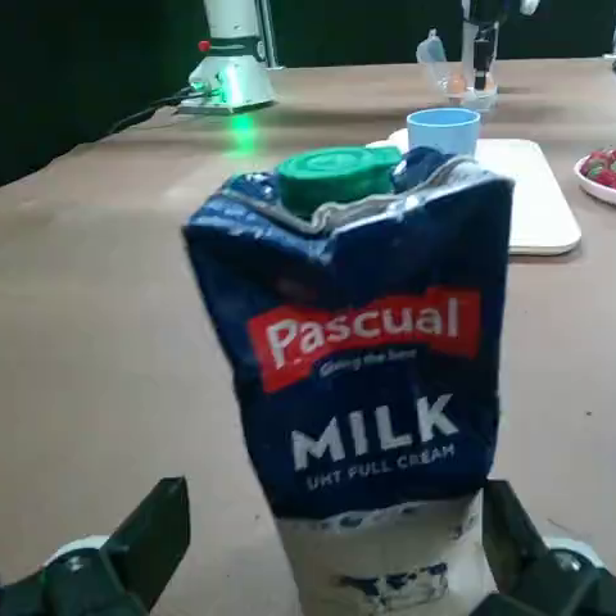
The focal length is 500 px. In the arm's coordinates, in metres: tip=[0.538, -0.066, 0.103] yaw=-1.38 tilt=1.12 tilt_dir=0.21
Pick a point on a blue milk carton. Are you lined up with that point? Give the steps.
Blue milk carton: pixel (367, 374)
Going straight down, the gripper lands at: (340, 484)
Offset right in the picture ≈ 0.012 m
Offset up in the picture ≈ -0.013 m (measured parallel to the ground, though from here the point appears above the landing spot)
Picture right, in the arm's axes = (cos(yaw), sin(yaw)) = (cos(-1.38), sin(-1.38)) = (0.190, -0.982)
Picture up, in the arm's axes = (-sin(yaw), cos(yaw)) = (0.982, 0.190)
Move = offset right * picture right + offset up * picture up = 0.012 * (0.190, -0.982) + (-0.013) * (0.982, 0.190) = (-0.010, -0.014) m
Goal = tip + move = (0.538, -0.066) + (-0.010, -0.014) = (0.528, -0.080) m
Distance to move = sqrt((-0.010)^2 + (-0.014)^2) = 0.017 m
Lined up (within 0.02 m)? 0.017 < 0.02, so yes
